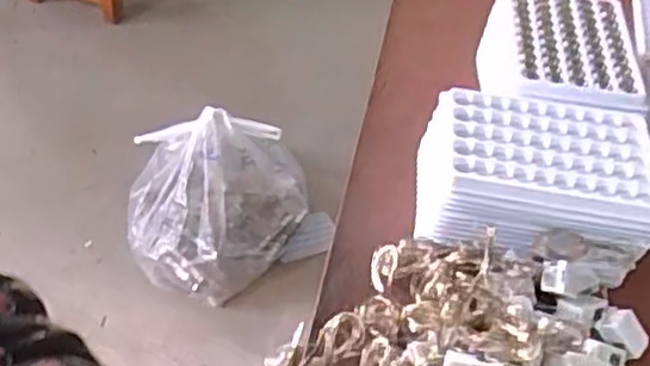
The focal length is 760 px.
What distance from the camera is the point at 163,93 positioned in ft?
5.45

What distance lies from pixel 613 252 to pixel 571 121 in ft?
0.31

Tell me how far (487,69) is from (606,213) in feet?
0.71

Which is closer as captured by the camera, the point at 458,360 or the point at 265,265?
the point at 458,360

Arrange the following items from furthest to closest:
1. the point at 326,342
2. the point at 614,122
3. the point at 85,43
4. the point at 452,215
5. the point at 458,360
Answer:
the point at 85,43
the point at 614,122
the point at 452,215
the point at 326,342
the point at 458,360

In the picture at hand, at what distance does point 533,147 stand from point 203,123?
907 millimetres

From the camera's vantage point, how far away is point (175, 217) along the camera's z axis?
1304mm

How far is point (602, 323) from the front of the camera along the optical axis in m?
0.46

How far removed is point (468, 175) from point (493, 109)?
2.65 inches

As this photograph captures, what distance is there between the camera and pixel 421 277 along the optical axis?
0.47 metres

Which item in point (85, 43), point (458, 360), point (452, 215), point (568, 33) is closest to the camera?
point (458, 360)

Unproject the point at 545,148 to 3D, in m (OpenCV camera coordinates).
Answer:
(0.135, -0.021, 0.500)

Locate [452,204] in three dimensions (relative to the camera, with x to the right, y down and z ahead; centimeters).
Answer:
(7.5, 1.3, 47.3)

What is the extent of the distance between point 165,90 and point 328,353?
1.32 meters

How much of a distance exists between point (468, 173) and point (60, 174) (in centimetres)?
124.8

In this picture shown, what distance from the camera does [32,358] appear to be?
11.07 inches

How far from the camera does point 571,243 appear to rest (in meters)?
0.48

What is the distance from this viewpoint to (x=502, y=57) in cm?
63.9

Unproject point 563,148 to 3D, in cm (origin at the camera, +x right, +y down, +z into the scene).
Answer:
(14.7, -2.1, 50.4)

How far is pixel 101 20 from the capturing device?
185.4cm

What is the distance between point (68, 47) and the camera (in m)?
1.79

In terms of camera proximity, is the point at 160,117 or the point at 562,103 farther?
the point at 160,117

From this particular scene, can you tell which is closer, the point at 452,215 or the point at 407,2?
the point at 452,215
